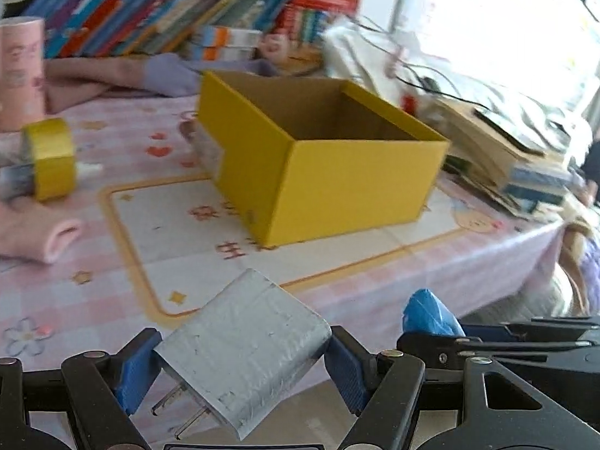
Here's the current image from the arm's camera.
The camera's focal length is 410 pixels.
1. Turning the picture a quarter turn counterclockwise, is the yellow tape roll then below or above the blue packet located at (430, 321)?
Below.
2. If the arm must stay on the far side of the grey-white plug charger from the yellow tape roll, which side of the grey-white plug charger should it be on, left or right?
Right.
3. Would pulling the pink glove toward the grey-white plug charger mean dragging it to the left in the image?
No.
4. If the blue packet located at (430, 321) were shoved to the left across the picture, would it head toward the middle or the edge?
The middle.
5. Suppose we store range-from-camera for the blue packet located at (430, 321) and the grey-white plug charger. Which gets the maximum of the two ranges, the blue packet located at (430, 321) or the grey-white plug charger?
The blue packet.
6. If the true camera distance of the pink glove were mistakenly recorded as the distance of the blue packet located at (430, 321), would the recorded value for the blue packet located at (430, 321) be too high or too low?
Too high.
